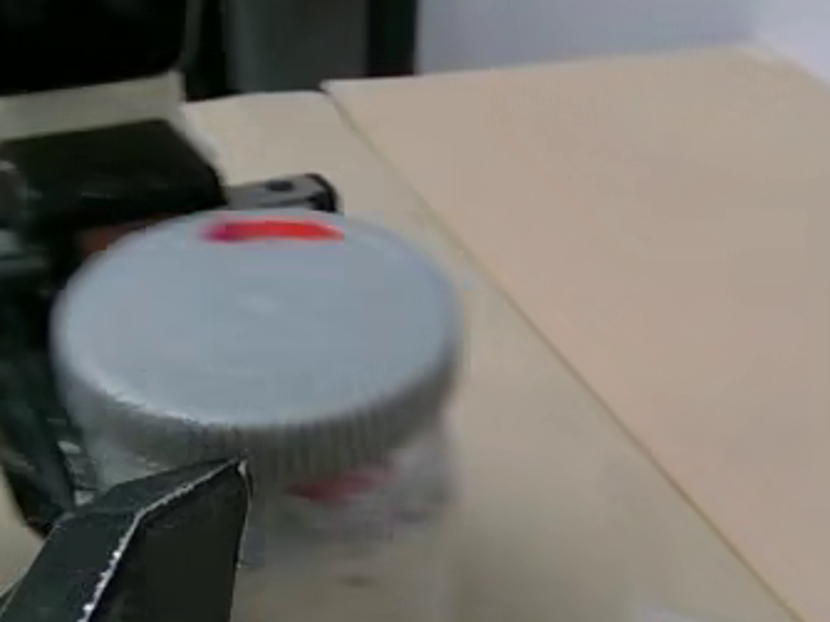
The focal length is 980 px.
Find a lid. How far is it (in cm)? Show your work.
Position in the image: (286, 340)
Edges: (53, 349), (459, 349)
Span in the image = 459 − 53 = 406 px
Physical span ≈ 4.9 cm
Depth = focal length × physical span / span in the image = 980 × 4.9 / 406 = 11.8 cm
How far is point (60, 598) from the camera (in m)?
0.07
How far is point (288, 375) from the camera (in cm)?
11.1
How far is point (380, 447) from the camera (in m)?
0.12
